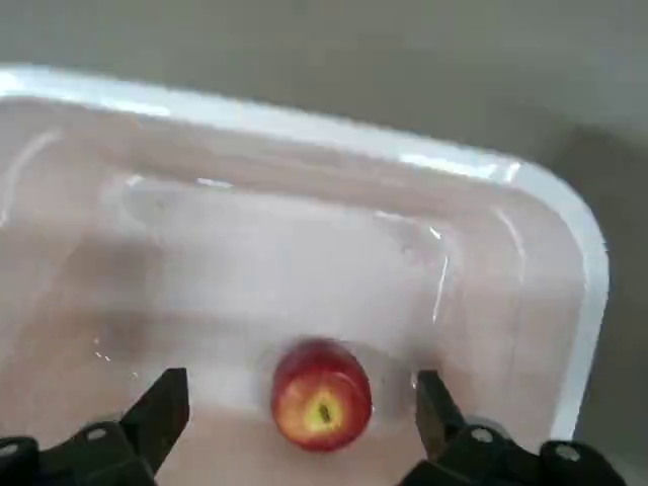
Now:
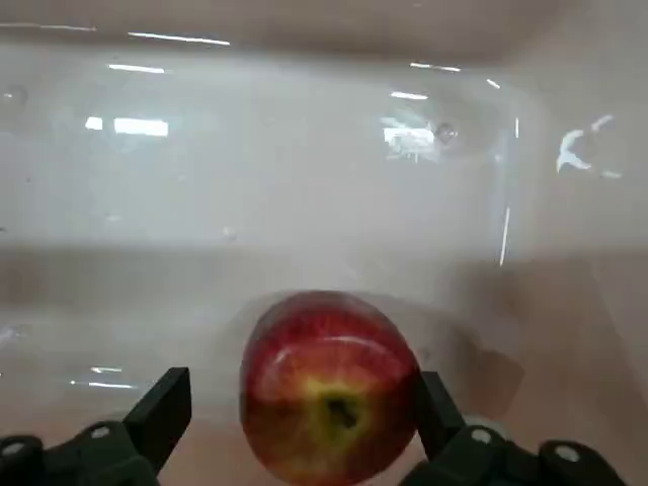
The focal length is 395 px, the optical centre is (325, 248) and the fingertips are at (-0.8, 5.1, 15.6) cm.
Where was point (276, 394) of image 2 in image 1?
[288, 401]
